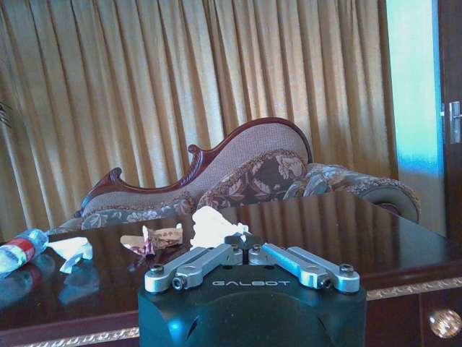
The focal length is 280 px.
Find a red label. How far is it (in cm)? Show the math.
Pixel: (19, 242)
Endpoints: (14, 238), (33, 256)
Span in pixels = √((33 − 14)² + (256 − 238)²) = 26 px
Real span ≈ 5.3 cm
Distance from the camera = focal length × real span / span in pixels = 280 × 5.3 / 26 = 57.1 cm
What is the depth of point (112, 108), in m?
2.42
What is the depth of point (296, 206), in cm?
74.6
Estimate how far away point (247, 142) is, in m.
1.94
